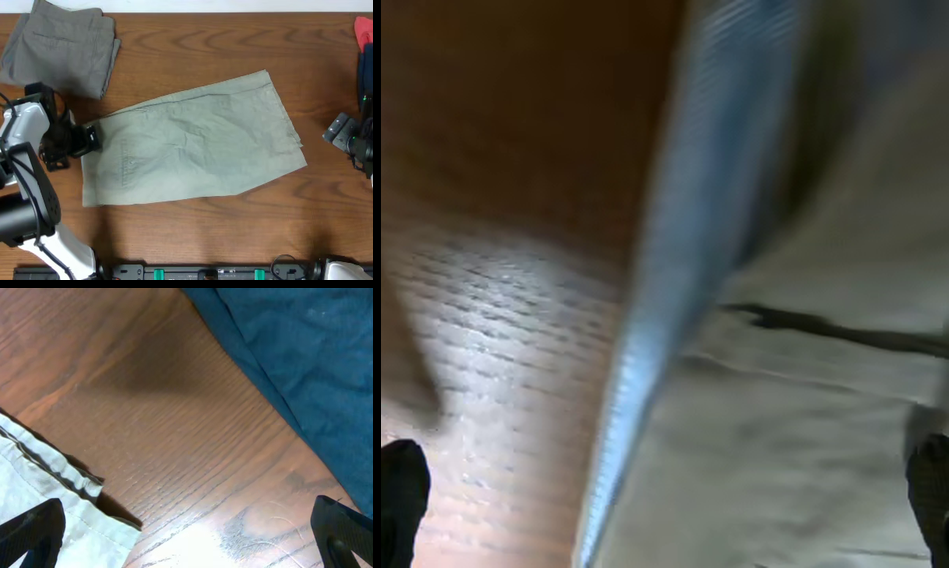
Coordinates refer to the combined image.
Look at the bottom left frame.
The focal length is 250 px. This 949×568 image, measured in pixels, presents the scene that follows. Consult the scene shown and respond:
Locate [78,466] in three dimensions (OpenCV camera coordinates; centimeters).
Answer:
(-10.0, 3.6, 23.4)

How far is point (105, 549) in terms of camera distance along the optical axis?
0.230 m

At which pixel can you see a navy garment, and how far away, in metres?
(343, 374), 0.228 metres

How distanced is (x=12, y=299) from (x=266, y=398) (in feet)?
0.851

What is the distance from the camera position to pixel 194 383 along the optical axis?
0.233 metres

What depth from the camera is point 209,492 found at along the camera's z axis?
23.0cm

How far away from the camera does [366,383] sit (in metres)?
0.227

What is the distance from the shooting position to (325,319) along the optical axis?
23.0cm

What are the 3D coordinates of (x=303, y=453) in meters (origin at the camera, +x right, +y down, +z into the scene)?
(0.107, 0.023, 0.229)

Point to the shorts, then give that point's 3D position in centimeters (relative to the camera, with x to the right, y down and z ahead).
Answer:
(9, 491), at (-16.6, 5.9, 23.4)

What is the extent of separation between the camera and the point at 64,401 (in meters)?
0.236

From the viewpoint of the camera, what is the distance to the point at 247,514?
0.750ft

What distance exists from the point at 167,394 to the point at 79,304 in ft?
0.399

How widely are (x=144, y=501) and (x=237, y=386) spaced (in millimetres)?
136

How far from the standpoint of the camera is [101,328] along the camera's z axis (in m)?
0.237

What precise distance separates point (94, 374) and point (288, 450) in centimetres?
19.3
